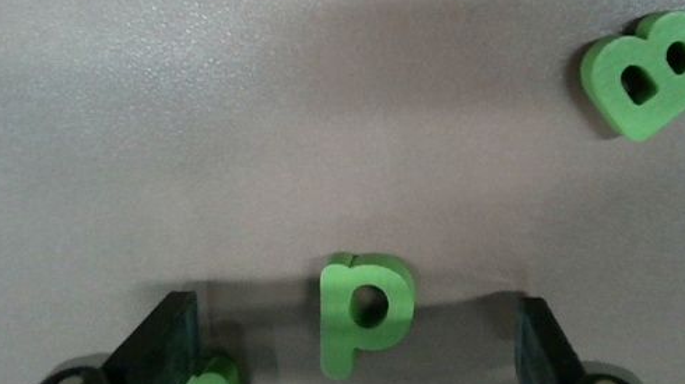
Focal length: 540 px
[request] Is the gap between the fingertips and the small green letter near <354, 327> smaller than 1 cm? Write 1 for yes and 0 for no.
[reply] 0
